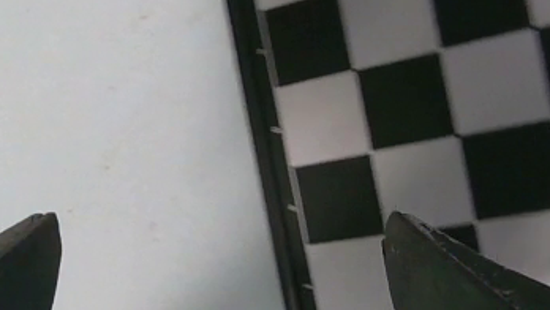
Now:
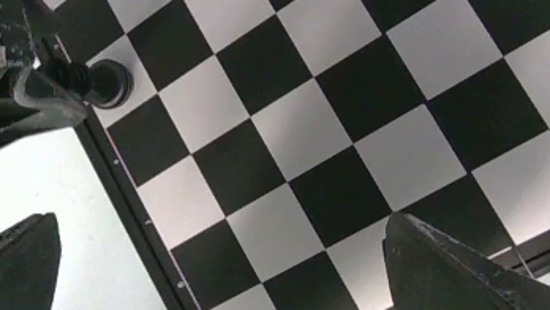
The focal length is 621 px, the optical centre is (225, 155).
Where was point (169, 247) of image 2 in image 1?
out of view
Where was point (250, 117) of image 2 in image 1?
[473, 223]
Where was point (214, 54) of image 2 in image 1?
[454, 136]
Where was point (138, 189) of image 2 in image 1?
[308, 248]
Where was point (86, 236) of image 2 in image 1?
[217, 262]
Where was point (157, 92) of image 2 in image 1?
[368, 152]
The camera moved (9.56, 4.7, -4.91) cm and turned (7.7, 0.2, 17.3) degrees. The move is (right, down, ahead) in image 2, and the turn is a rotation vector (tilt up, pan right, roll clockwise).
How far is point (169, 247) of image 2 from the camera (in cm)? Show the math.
Match in image 1: out of view, so can't triangulate
Depth by eye: about 31.0 cm
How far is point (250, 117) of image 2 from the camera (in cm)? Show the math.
Match in image 1: (473, 223)
Lens distortion: small
Without the rotation = (473, 223) rotated by (-7.7, -0.2, -17.3) degrees = (496, 229)
Parallax in x = 496 - 250 = 246 px
Pixels from centre = 496 - 225 = 271 px
Depth = (focal length * move right - pixels from centre * move ahead) / parallax = (621 * 9.56 - 271 * (-4.91)) / 246 = (5936.76 - (-1330.61)) / 246 = 7267.37 / 246 = 29.5 cm
